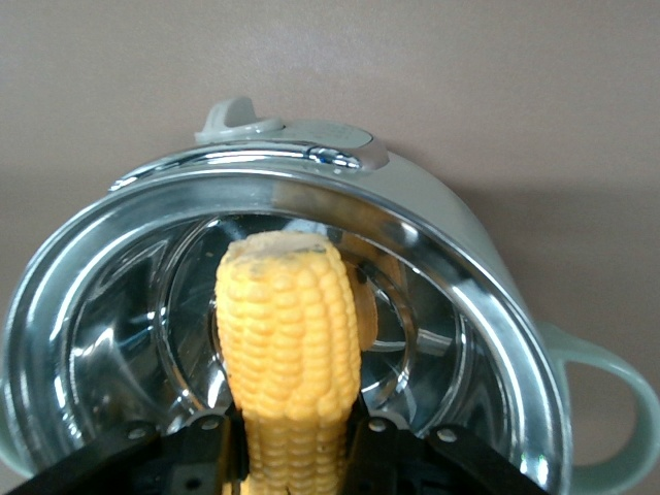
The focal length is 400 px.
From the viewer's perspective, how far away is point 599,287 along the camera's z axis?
0.255 meters

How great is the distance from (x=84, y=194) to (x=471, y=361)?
284 mm

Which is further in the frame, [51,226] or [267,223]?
[51,226]

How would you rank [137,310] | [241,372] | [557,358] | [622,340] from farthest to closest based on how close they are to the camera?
1. [622,340]
2. [137,310]
3. [557,358]
4. [241,372]

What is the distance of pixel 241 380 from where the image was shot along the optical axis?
0.125 metres

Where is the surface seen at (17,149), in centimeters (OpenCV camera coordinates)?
(-23.0, -7.3, 28.7)

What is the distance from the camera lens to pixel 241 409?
0.130m

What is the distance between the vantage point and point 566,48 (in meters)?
0.219

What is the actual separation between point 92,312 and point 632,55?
0.976 ft

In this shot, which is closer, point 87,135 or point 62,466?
point 62,466

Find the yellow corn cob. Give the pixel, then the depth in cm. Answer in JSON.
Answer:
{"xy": [289, 341], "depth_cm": 11.9}

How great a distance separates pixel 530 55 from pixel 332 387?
0.697 feet

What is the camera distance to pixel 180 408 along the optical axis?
0.661ft

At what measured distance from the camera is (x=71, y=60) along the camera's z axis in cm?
26.2

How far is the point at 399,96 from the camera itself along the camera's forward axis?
0.785 feet

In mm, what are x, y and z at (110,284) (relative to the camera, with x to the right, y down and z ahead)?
(-90, 14, 161)

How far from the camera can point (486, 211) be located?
0.251 meters
